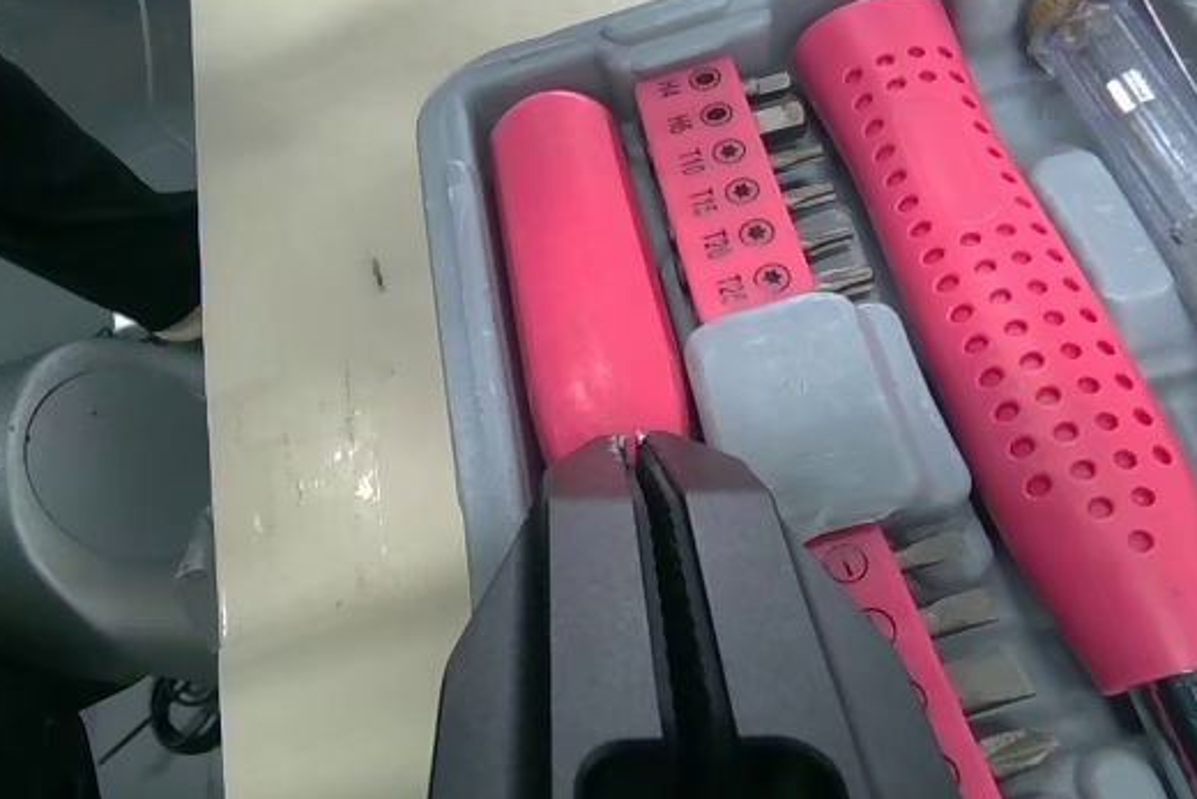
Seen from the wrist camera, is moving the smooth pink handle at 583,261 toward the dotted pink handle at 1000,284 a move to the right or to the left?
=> Right.
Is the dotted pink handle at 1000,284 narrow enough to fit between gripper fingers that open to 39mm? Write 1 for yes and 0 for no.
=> 1
